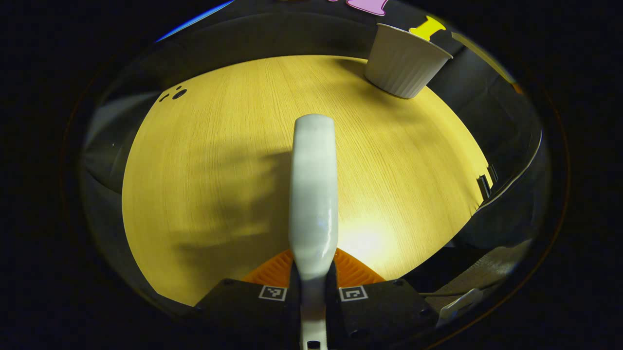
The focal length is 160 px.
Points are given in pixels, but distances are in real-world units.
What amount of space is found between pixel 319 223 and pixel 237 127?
0.212 metres

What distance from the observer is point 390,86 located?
0.274 metres

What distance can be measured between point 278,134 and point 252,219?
144mm

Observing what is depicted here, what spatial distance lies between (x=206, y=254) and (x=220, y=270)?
1.24 inches

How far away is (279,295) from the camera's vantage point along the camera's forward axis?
0.062 m

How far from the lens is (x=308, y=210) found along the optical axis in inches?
4.11

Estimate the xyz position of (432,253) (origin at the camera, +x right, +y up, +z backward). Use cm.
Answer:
(22.6, -15.7, -19.0)

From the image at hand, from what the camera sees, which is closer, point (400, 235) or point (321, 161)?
point (321, 161)

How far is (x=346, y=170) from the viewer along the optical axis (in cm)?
22.0

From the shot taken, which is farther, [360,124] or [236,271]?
[360,124]

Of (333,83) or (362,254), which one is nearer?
(362,254)

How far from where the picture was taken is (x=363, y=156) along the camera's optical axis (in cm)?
23.0

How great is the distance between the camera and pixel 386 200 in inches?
8.38

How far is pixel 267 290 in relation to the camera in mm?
65

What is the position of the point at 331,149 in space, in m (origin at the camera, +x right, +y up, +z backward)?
(0.016, 0.026, -0.120)

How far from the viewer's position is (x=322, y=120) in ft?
0.414

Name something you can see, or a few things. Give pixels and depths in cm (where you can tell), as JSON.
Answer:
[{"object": "yellow wood-grain table", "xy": [219, 161], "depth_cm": 19.9}, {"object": "white ribbed garbage bin", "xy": [405, 61]}, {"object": "small broom", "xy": [313, 189], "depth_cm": 10.8}]

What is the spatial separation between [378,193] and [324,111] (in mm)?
180
